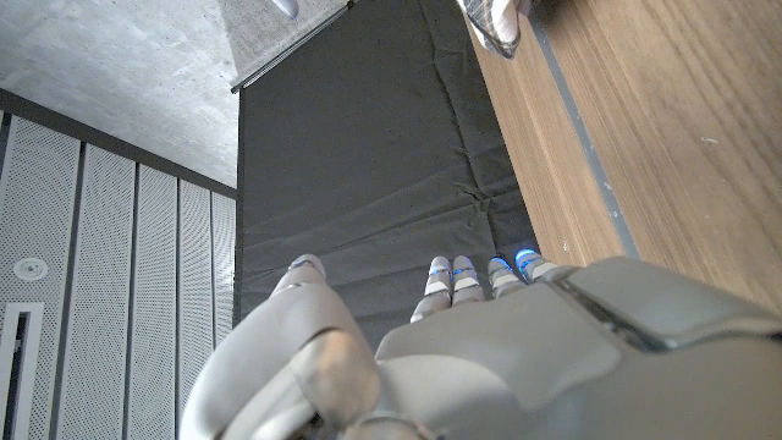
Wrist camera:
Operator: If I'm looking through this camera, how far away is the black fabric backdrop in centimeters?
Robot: 76.4 cm
